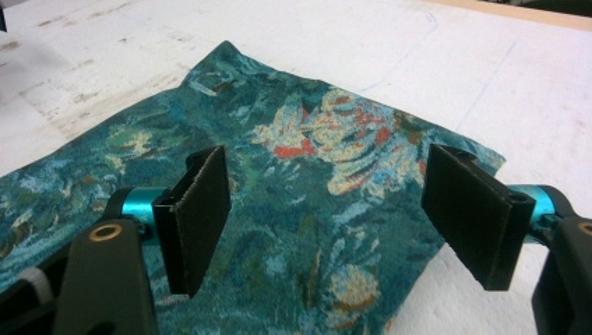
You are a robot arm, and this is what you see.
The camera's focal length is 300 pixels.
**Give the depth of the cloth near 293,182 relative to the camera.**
Close to 6.7 inches.

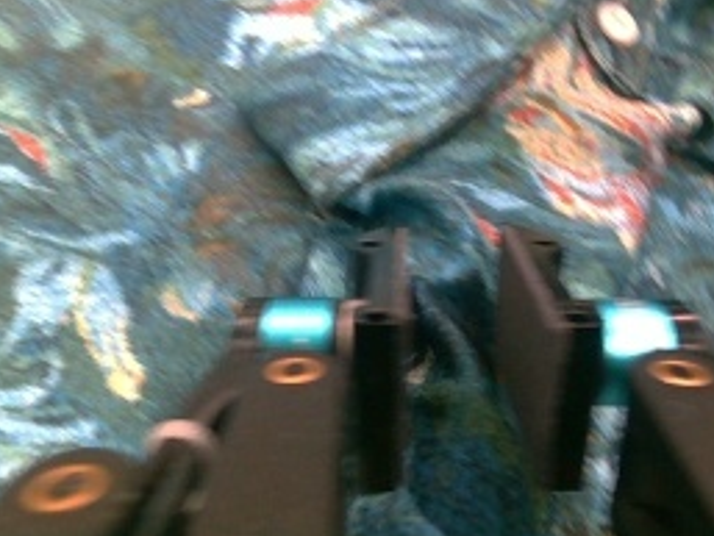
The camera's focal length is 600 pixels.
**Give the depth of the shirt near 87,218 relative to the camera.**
Close to 5.1 inches.

